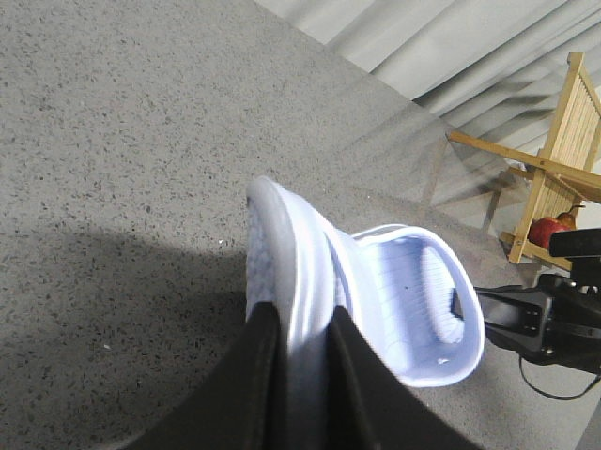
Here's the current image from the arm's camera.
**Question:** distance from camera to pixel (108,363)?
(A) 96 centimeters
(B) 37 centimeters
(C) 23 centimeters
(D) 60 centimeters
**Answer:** (C)

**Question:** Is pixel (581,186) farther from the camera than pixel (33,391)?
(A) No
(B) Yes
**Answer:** (B)

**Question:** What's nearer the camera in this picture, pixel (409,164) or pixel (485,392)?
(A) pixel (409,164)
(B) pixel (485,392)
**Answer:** (B)

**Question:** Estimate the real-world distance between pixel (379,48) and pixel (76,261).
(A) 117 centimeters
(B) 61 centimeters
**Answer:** (B)

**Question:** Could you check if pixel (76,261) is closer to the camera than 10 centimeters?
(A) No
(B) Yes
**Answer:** (A)

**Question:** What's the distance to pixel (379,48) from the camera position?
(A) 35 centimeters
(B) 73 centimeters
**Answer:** (B)

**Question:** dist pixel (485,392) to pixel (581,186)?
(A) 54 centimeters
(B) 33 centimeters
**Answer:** (A)

